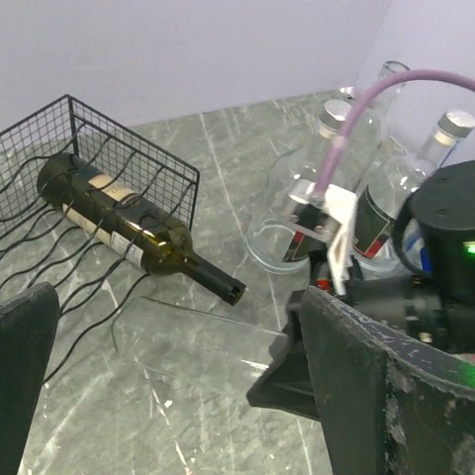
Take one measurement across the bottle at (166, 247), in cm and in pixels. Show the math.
Real size ≈ 29.9 cm
Endpoints: (41, 169), (242, 295)
Size in the image = sqrt((242 - 41)^2 + (295 - 169)^2) = 237 px
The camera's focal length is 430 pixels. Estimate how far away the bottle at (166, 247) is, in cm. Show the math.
Depth = focal length * real size / size in the image = 430 * 29.9 / 237 = 54.2 cm
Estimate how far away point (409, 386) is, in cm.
7.5
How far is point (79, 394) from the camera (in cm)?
44.7
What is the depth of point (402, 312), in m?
0.279
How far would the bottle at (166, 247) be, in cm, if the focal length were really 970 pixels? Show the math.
Depth = focal length * real size / size in the image = 970 * 29.9 / 237 = 122.4 cm
